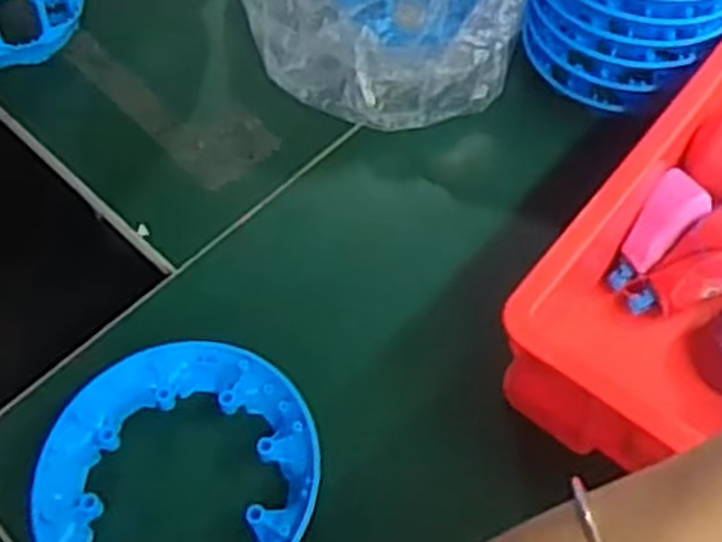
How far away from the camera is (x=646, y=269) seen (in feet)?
1.688

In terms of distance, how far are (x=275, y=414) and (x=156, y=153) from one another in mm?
211

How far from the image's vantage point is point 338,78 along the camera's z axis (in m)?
0.612

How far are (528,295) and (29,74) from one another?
40.1cm

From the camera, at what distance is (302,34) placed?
0.635 metres

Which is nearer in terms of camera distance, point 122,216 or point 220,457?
point 220,457

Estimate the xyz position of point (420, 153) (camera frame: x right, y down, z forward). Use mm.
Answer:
(40, -80, 605)

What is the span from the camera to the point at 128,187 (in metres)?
0.593

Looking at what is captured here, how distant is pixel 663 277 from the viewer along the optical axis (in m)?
0.501

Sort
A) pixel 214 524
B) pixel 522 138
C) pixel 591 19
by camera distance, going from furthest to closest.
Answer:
pixel 522 138
pixel 591 19
pixel 214 524

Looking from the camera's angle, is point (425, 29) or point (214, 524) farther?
point (425, 29)

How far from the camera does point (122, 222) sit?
1.894 feet

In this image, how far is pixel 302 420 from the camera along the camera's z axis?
0.477 m

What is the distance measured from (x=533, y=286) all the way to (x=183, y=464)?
0.203 metres

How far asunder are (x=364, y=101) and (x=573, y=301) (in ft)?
0.626

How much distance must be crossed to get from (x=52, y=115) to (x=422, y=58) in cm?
25.6

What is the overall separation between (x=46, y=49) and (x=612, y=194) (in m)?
0.404

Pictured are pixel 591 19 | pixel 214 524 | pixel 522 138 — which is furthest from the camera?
pixel 522 138

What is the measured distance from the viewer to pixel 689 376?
1.680 ft

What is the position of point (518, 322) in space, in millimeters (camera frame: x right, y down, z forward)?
(74, 23, 435)

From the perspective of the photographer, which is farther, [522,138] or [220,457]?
[522,138]

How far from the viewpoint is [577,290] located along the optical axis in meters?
0.531

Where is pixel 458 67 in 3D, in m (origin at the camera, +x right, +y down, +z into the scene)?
(0.063, -0.131, 0.572)
